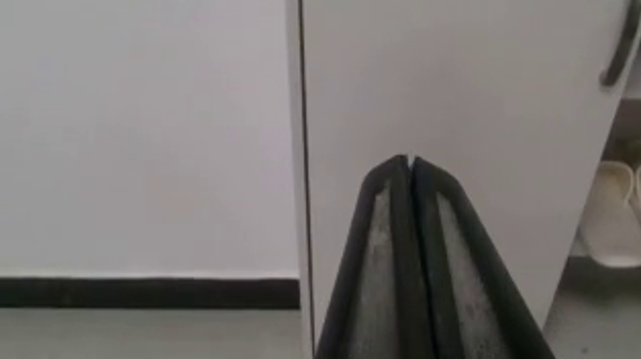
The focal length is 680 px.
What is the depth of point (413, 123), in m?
0.49
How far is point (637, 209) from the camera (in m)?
0.73
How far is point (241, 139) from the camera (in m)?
0.83
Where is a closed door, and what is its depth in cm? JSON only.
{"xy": [480, 17], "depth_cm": 43.4}
